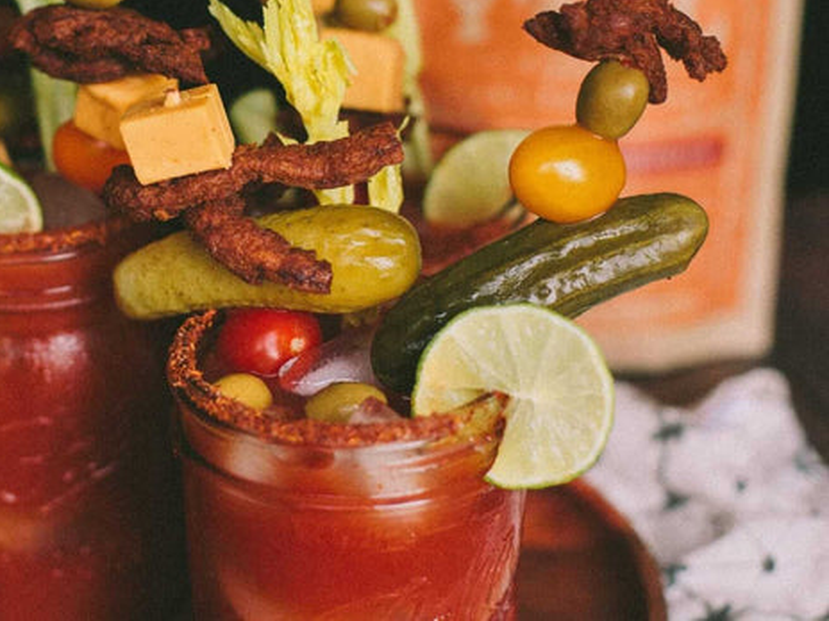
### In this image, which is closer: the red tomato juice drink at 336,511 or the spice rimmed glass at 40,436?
The red tomato juice drink is the nearer one.

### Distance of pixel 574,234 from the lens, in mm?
Somewhere near 424 mm.

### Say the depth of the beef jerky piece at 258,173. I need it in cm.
About 42.2 cm from the camera.

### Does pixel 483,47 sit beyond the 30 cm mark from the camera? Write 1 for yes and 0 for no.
1

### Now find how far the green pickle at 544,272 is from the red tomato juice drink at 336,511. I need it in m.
About 0.074 m, straight-line.

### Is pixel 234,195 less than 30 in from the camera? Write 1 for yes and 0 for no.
1

